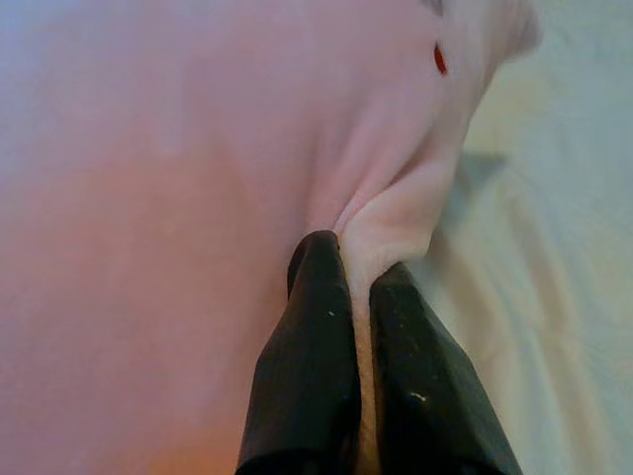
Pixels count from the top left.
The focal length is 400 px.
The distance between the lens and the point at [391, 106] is 123mm.
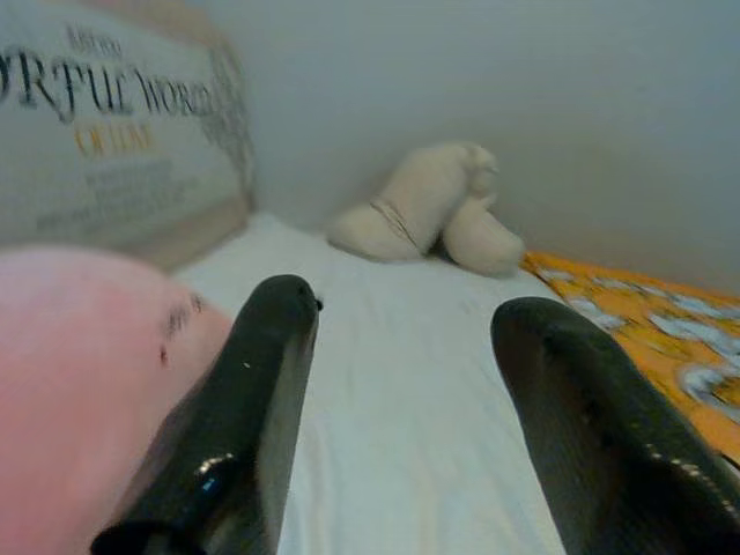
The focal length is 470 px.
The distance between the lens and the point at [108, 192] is 655mm.
